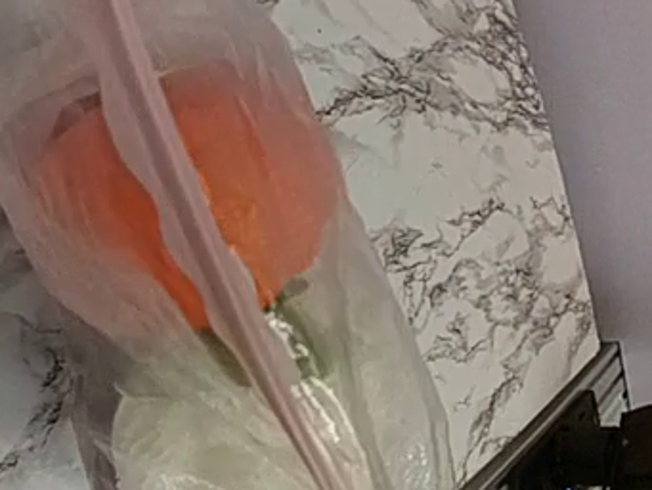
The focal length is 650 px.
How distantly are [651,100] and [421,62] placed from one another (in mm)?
308

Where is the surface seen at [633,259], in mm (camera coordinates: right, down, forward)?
(372, 19, 721)

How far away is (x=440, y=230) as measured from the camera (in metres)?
0.534

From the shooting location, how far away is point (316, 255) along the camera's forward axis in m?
0.113

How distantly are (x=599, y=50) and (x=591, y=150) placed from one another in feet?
0.398

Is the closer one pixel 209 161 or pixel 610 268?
pixel 209 161

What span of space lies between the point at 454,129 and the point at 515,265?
148 mm

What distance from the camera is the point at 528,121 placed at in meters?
0.686

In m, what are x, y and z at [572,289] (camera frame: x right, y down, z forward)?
(0.280, 0.052, 0.698)

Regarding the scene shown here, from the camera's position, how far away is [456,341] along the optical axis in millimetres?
526

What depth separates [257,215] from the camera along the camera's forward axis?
0.106m

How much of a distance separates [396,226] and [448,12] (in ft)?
0.820

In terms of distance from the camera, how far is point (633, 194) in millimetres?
704

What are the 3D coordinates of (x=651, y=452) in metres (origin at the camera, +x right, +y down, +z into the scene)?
(0.290, 0.189, 0.510)

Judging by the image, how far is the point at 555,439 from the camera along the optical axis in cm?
60.5

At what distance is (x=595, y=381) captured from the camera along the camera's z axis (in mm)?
704

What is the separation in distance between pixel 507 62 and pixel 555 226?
19.2 cm

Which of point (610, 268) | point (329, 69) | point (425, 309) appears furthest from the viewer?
point (610, 268)

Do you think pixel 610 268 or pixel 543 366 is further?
pixel 610 268

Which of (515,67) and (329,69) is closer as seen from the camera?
(329,69)

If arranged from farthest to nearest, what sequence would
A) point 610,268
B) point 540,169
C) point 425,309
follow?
point 610,268, point 540,169, point 425,309

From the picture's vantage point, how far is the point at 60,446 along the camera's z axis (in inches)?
11.53

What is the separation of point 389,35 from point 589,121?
0.327 m
